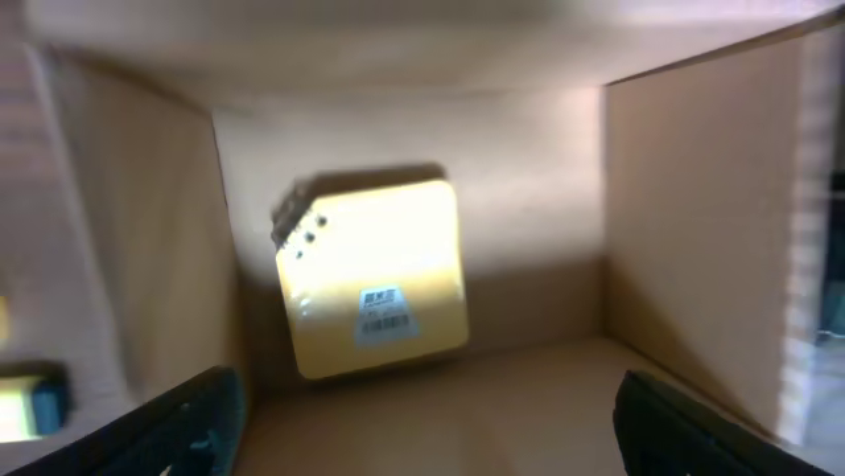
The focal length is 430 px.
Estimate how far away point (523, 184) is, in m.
0.21
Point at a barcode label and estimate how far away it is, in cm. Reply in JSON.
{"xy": [386, 317], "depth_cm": 19.6}
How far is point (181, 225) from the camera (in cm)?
13.6
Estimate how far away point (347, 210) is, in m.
0.18
